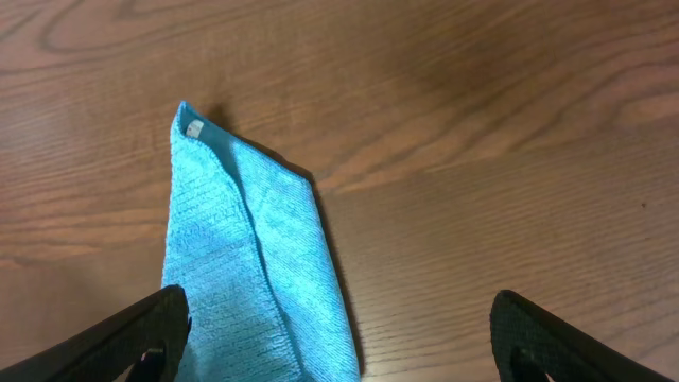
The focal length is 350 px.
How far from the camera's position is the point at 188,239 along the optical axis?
0.306 meters

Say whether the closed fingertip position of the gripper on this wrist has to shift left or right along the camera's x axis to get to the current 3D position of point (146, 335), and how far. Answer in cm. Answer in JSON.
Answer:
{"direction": "left", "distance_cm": 4.1}

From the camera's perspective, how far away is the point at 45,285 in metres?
0.343

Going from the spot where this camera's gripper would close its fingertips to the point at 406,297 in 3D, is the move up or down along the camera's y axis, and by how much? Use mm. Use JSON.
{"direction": "down", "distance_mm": 52}

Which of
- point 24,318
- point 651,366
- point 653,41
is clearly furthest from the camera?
point 24,318

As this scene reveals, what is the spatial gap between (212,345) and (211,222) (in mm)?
103

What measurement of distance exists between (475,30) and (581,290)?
0.220 m

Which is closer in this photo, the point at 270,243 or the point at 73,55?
the point at 270,243

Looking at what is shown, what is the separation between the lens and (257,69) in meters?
0.323

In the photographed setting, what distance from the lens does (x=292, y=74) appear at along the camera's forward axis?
31.6 centimetres

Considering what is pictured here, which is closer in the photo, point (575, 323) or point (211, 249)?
point (575, 323)

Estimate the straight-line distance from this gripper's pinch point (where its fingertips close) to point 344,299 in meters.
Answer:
0.197

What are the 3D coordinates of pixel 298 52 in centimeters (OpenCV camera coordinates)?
(-3.5, -12.6, 31.7)

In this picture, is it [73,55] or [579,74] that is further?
[73,55]

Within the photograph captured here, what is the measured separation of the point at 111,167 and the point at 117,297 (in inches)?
5.04

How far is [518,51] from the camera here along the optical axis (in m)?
0.278

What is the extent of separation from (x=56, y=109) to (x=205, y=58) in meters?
0.179

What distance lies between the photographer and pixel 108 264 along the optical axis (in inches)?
13.06

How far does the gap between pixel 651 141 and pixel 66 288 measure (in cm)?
52.6

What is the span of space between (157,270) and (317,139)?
0.635ft

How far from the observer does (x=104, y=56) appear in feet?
1.184

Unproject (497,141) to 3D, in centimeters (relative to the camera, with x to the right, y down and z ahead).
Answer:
(12.8, -3.8, 27.4)

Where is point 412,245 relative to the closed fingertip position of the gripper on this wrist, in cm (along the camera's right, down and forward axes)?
(6.1, 1.1, 18.3)

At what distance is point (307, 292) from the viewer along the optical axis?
0.906ft

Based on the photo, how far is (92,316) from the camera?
32.9cm

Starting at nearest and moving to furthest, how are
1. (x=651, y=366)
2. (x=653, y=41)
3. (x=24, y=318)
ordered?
1. (x=651, y=366)
2. (x=653, y=41)
3. (x=24, y=318)

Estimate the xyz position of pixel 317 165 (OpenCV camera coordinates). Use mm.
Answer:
(-16, -21, 301)
